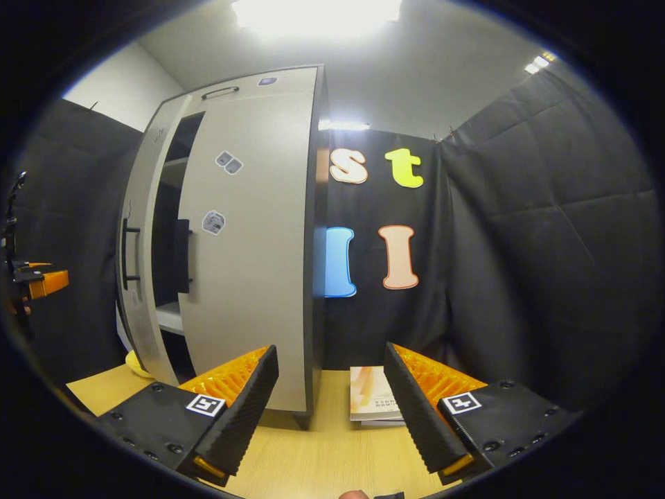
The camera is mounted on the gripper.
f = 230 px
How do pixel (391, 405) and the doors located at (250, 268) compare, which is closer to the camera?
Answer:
That's the doors located at (250, 268).
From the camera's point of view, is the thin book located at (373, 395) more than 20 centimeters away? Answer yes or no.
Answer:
Yes.
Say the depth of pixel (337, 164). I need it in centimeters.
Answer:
Depth: 93.5 centimeters.
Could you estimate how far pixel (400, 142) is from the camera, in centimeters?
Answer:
106.3 centimeters from the camera.
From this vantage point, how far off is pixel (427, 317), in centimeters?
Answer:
91.8 centimeters.
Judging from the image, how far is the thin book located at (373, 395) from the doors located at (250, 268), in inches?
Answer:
approx 20.3 inches
